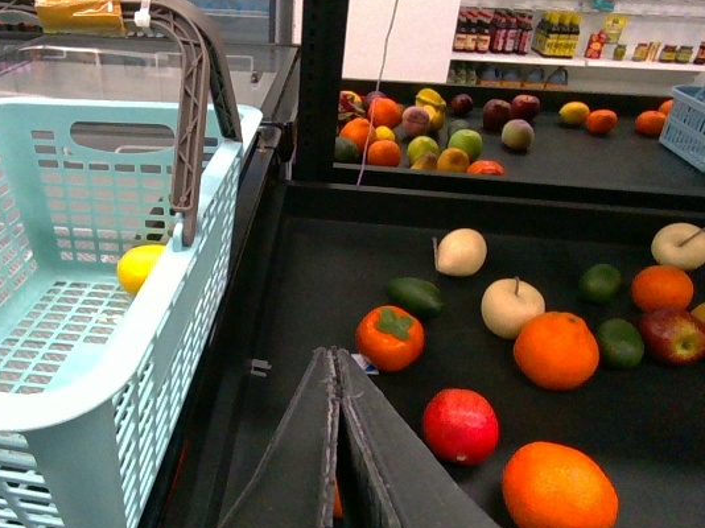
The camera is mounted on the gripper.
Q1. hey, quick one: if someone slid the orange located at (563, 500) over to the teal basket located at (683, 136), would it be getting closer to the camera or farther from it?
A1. farther

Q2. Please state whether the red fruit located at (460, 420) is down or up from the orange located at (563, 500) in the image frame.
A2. up

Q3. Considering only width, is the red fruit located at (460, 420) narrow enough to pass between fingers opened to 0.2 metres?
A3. yes

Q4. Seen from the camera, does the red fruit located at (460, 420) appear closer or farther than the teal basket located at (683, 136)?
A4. closer

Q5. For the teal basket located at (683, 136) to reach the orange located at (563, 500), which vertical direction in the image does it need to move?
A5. down

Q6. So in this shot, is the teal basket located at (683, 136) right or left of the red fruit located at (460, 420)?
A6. right

